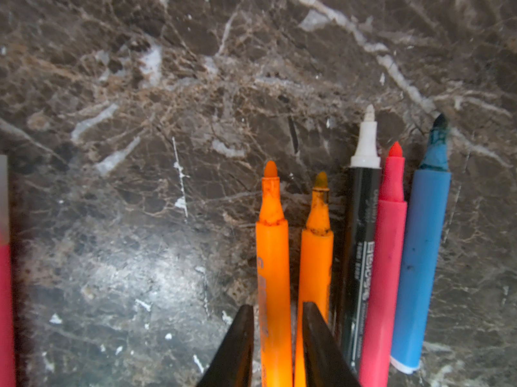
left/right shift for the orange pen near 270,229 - 0.004m to the left.
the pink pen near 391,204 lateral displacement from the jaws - 0.052m to the right.
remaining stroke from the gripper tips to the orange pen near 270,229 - 0.015m.
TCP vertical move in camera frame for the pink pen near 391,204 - Up.
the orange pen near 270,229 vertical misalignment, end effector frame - 0.032m up.
